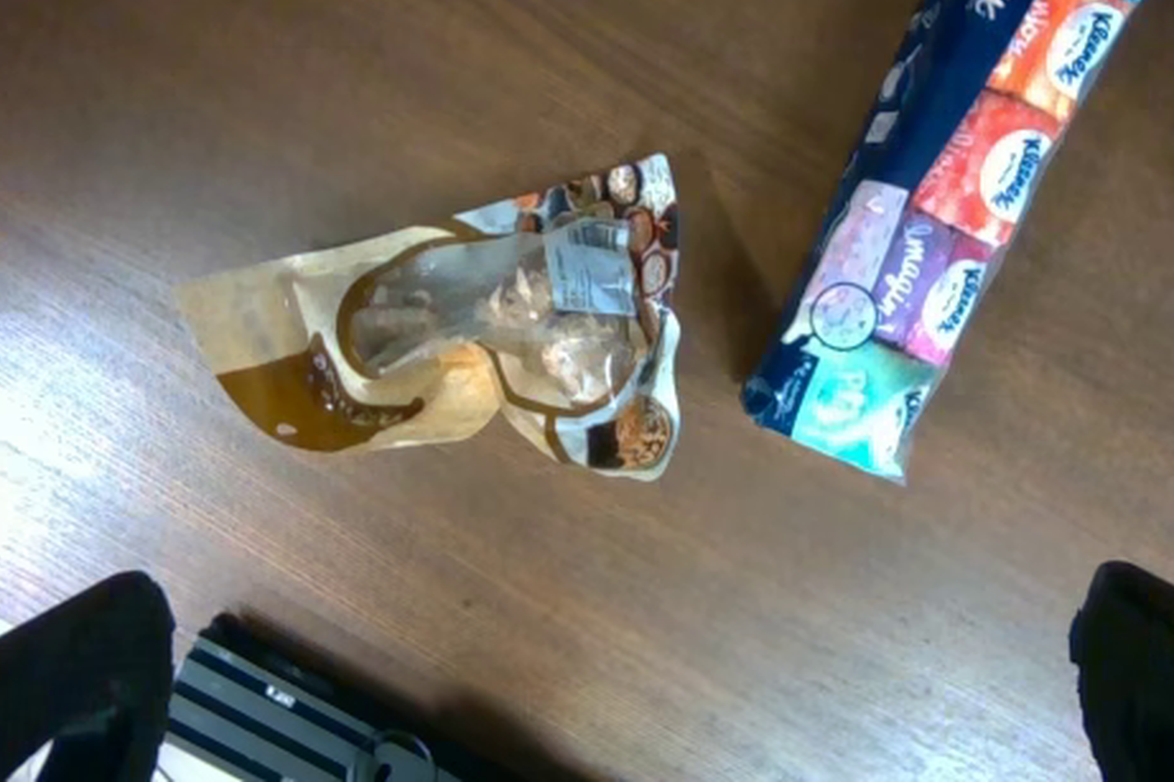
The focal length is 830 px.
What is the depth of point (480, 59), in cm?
37.6
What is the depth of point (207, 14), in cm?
37.4
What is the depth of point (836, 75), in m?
0.38
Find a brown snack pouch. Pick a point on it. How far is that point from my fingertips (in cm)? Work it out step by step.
Where the fingertips would meet: at (655, 619), depth ≈ 9.5 cm
Brown snack pouch: at (487, 312), depth ≈ 35.7 cm
Forward = object depth - fingertip depth = 35.7 - 9.5 = 26.2 cm
Right of the fingertips ≈ -7.5 cm
Down from the fingertips ≈ -4.0 cm
Straight-line distance = √(forward² + right² + down²) = √(26.2² + (-7.5)² + (-4.0)²) = 27.5 cm
